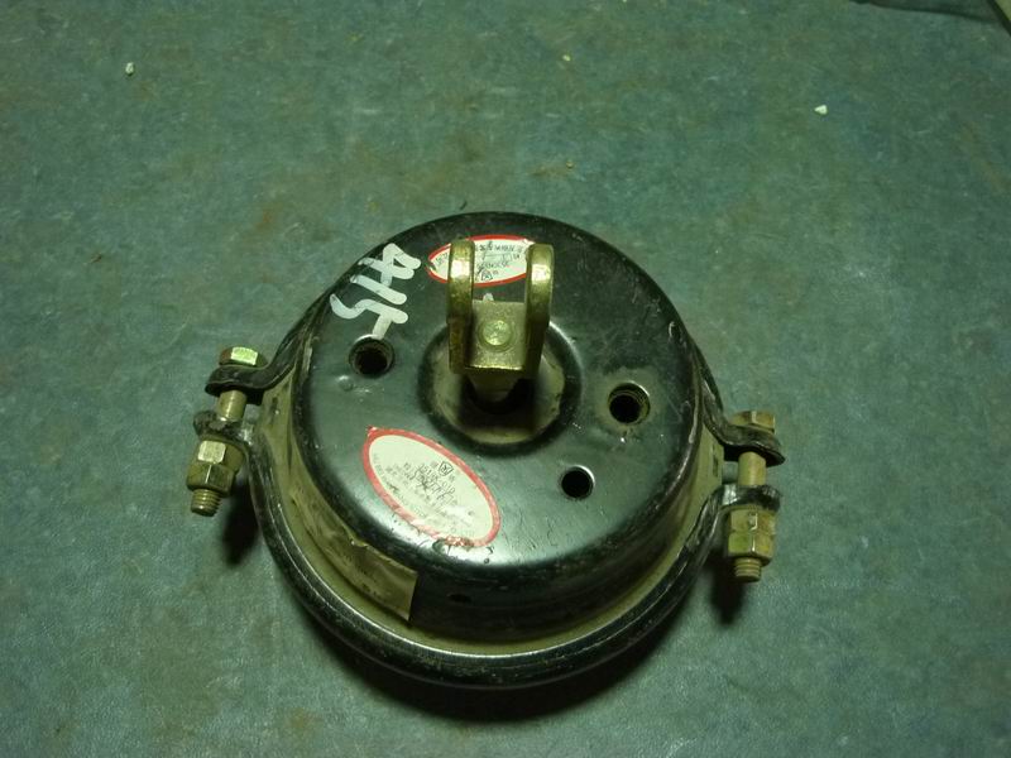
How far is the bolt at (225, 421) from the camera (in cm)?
36.8
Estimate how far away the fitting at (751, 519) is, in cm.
36.8
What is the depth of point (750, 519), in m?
0.359
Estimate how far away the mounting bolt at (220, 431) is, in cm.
36.8
